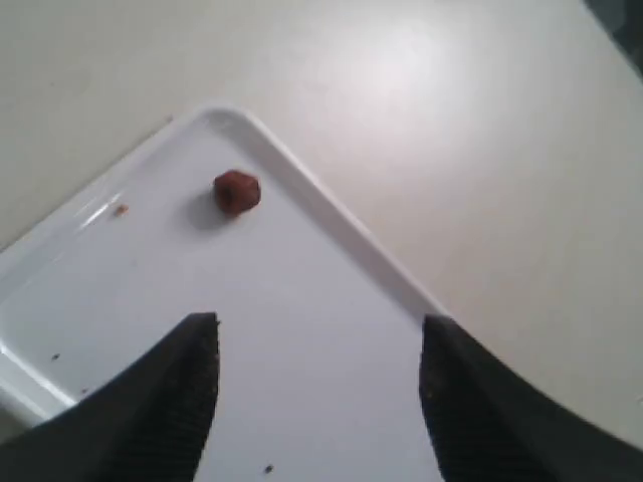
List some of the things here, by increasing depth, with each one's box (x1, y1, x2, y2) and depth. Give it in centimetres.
1. small brown crumb: [213, 170, 261, 217]; 26.6 cm
2. white tray: [0, 106, 441, 482]; 29.3 cm

